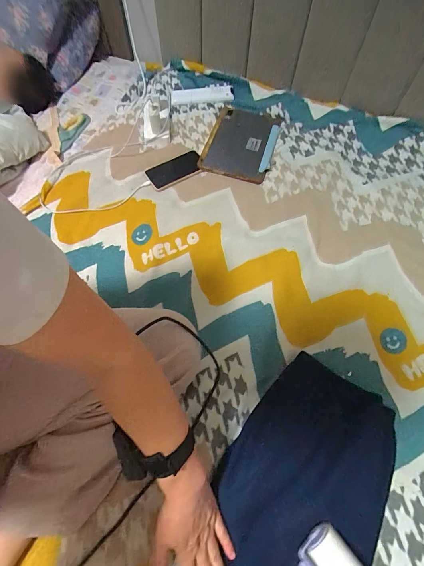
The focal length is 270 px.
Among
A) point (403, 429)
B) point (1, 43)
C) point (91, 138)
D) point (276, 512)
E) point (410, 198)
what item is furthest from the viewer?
point (1, 43)

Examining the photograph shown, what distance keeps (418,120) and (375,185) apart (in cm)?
22.4

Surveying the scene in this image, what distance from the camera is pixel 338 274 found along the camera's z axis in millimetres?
591

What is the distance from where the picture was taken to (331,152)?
0.755m

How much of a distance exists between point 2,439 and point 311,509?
1.537ft

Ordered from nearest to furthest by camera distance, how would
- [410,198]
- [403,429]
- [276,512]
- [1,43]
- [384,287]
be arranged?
1. [276,512]
2. [403,429]
3. [384,287]
4. [410,198]
5. [1,43]

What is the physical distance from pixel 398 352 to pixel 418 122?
63.5 centimetres

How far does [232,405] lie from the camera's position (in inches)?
18.77

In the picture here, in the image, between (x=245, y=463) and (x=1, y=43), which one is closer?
(x=245, y=463)

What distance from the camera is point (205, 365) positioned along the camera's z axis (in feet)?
1.676

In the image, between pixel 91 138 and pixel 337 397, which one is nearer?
pixel 337 397

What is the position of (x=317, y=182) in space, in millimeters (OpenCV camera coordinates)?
(274, -260, 704)

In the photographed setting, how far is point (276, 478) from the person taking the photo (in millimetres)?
430

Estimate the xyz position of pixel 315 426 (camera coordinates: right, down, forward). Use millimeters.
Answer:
(171, 238, 449)

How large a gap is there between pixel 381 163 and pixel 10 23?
128.3 cm

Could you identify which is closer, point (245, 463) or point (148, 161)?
point (245, 463)

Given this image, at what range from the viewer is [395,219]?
64.8cm

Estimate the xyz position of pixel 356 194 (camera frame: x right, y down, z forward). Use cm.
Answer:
(36.8, -22.6, 68.8)

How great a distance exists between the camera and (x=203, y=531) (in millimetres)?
377

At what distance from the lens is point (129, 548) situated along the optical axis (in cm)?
39.8

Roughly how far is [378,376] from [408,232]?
351mm

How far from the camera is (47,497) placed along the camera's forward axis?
1.313ft

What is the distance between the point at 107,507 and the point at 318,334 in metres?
0.457
